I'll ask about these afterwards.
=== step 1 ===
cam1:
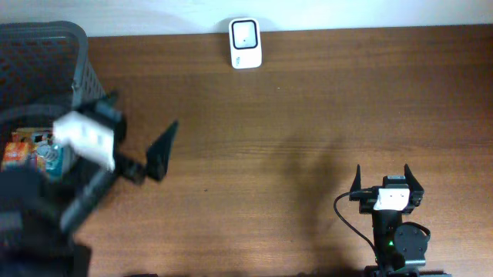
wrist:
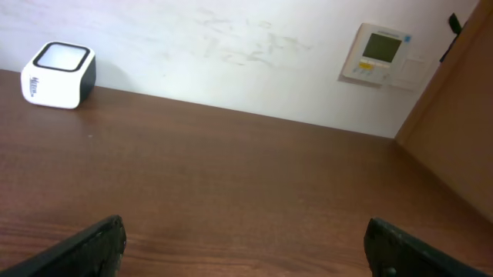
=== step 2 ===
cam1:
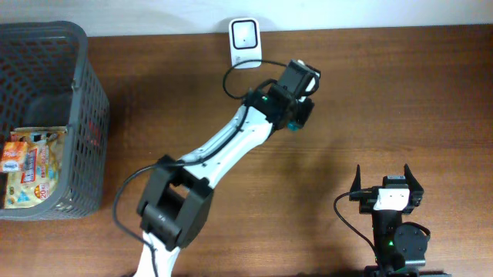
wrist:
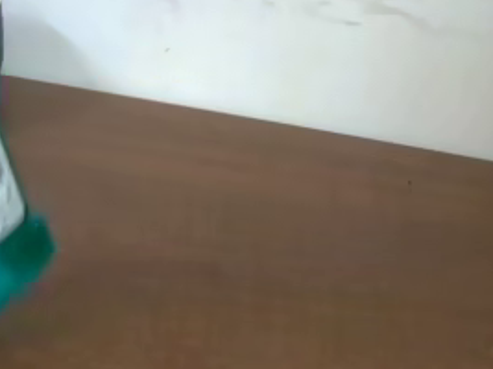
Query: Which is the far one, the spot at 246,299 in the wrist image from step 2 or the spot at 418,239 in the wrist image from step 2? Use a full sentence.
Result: Checking the spot at 246,299 in the wrist image from step 2 against the spot at 418,239 in the wrist image from step 2, the farther from the camera turns out to be the spot at 418,239 in the wrist image from step 2.
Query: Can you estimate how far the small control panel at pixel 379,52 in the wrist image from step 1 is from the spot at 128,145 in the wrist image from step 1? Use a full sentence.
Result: The Euclidean distance from the spot at 128,145 in the wrist image from step 1 to the small control panel at pixel 379,52 in the wrist image from step 1 measures 59.7 cm.
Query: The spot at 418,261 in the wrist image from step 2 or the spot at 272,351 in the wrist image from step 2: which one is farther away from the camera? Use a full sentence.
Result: Of the spot at 418,261 in the wrist image from step 2 and the spot at 272,351 in the wrist image from step 2, the camera is farther from the spot at 418,261 in the wrist image from step 2.
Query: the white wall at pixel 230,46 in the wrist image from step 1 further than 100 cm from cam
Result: No
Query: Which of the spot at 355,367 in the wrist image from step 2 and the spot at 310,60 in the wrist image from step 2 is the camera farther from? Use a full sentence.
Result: Between the spot at 355,367 in the wrist image from step 2 and the spot at 310,60 in the wrist image from step 2, the more distant from the lens is the spot at 310,60 in the wrist image from step 2.
